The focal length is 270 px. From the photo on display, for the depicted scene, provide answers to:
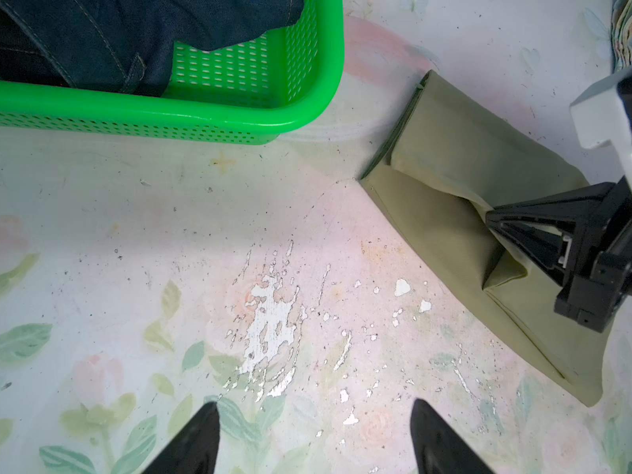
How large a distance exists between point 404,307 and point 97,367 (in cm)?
30.2

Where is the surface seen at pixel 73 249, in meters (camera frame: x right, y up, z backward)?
(-0.208, -0.010, -0.227)

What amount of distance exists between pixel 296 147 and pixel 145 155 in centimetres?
14.5

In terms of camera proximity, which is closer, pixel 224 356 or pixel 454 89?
pixel 224 356

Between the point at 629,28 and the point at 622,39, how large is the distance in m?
0.013

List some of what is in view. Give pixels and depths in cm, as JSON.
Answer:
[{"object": "denim skirt", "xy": [108, 36], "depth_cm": 19.5}, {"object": "green basket", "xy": [190, 111], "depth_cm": 17.9}]

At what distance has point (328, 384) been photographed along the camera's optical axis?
10.54 inches

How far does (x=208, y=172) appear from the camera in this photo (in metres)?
0.265

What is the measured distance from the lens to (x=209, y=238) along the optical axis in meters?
0.257

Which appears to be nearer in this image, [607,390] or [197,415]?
[197,415]

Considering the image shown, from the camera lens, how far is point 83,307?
223 millimetres

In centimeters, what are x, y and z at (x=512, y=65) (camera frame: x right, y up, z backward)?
(28.6, 23.1, -40.4)

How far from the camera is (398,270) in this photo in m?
0.307

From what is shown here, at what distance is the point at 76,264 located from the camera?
8.89 inches

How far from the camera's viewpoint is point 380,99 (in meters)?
0.332

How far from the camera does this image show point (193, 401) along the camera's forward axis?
0.767ft

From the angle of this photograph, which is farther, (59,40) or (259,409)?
(259,409)

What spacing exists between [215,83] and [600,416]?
64.3cm
